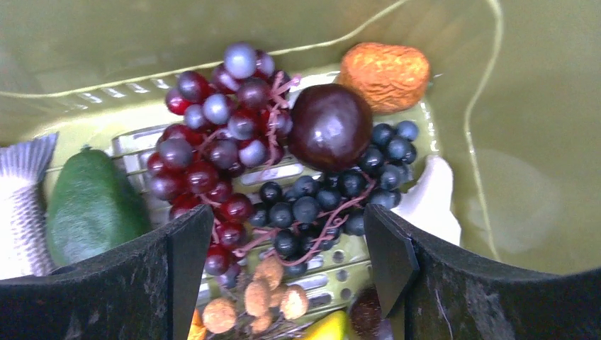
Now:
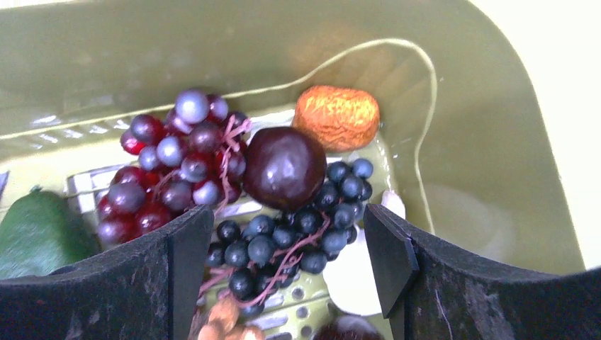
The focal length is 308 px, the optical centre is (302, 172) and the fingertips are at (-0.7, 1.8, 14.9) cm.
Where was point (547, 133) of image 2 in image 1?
out of view
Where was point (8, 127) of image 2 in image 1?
[59, 84]
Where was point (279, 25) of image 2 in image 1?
out of view
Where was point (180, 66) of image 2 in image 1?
[225, 20]
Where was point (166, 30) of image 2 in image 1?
out of view
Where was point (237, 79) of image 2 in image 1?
[282, 35]
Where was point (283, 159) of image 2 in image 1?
[331, 117]
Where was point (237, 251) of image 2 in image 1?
[281, 212]
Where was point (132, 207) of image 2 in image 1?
[182, 163]
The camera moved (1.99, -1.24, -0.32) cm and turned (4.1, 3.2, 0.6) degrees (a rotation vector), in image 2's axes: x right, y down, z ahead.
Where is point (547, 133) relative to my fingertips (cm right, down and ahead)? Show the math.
Match in image 1: out of view, so can't triangulate
Depth by eye ≈ 13.2 cm
Right of the camera = (x − centre x) × depth ÷ focal length = (547 − 302) × 13.2 ÷ 308 = 10.5 cm
Down from the camera = (y − centre y) × depth ÷ focal length = (133 − 172) × 13.2 ÷ 308 = -1.7 cm
Offset = (right, down, depth) − fingertips = (10.5, -1.7, 13.2) − (-0.7, 1.8, 14.9) = (11.2, -3.5, -1.7) cm
Would the fingertips close on that exact spot? no
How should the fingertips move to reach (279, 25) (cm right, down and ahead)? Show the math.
Match in image 1: out of view, so can't triangulate
Depth by eye ≈ 15.2 cm
Right of the camera = (x − centre x) × depth ÷ focal length = (279 − 302) × 15.2 ÷ 308 = -1.1 cm
Down from the camera = (y − centre y) × depth ÷ focal length = (25 − 172) × 15.2 ÷ 308 = -7.3 cm
Offset = (right, down, depth) − fingertips = (-1.1, -7.3, 15.2) − (-0.7, 1.8, 14.9) = (-0.4, -9.1, 0.3) cm
Would the fingertips close on that exact spot? no
